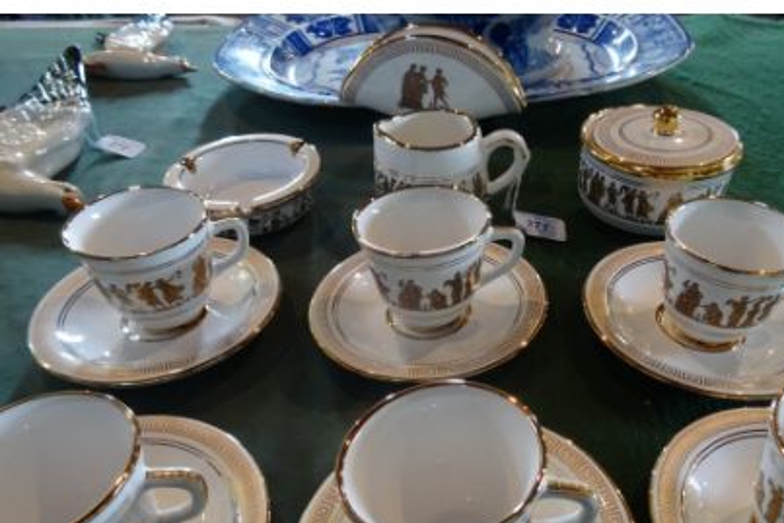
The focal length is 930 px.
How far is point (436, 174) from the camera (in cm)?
50.4
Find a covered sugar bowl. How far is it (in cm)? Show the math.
Pixel: (652, 162)
Endpoints: (578, 181), (740, 142)
Apparent size = √((740 - 578)² + (181 - 142)²) = 167 px
Physical size ≈ 9.2 cm
Distance from the camera = focal length · physical size / apparent size = 930 · 9.2 / 167 = 51.2 cm
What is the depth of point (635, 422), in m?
0.436
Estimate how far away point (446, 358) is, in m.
0.445
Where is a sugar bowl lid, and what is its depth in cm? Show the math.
Pixel: (662, 142)
Endpoints: (582, 133), (742, 150)
Apparent size = √((742 - 582)² + (150 - 133)²) = 161 px
Physical size ≈ 8.9 cm
Distance from the camera = focal length · physical size / apparent size = 930 · 8.9 / 161 = 51.4 cm
